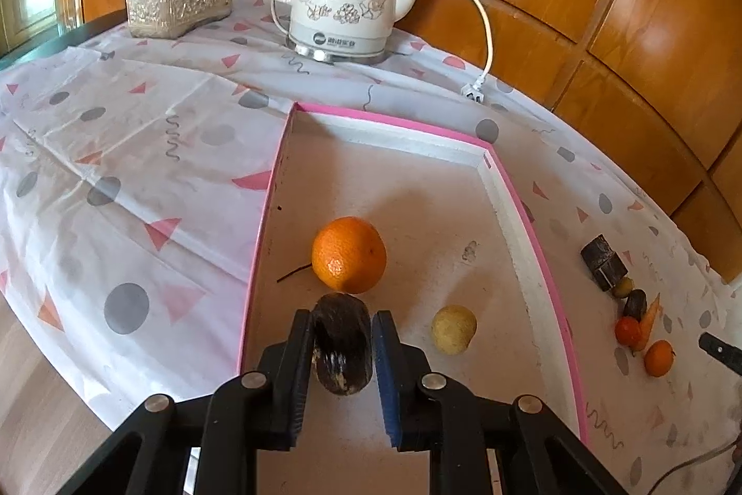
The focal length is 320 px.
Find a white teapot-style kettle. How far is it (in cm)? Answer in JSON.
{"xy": [343, 9], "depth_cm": 32.3}
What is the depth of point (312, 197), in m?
0.217
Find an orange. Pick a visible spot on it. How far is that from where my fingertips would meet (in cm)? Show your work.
Where the fingertips would meet: at (340, 318), depth ≈ 13.1 cm
Orange: at (348, 254), depth ≈ 15.3 cm
Forward = object depth - fingertip depth = 15.3 - 13.1 = 2.2 cm
Right of the fingertips ≈ 0.4 cm
Down from the fingertips ≈ -2.6 cm
Straight-line distance = √(forward² + right² + down²) = √(2.2² + 0.4² + (-2.6)²) = 3.4 cm
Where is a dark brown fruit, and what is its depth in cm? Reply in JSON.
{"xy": [342, 344], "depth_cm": 11.7}
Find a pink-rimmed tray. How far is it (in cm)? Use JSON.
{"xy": [533, 237], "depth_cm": 20.3}
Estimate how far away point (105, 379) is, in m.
0.132
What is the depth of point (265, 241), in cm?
16.9
